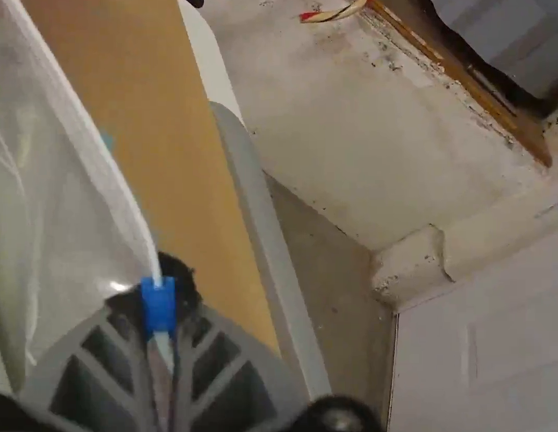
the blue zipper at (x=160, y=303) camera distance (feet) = 0.4
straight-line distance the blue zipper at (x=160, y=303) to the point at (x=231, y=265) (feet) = 0.5
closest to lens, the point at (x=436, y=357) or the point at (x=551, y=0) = point at (x=551, y=0)
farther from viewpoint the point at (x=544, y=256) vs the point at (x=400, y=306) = point at (x=400, y=306)
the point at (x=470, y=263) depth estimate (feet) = 5.0
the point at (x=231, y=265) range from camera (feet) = 0.9
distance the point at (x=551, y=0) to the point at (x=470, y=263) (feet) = 2.3
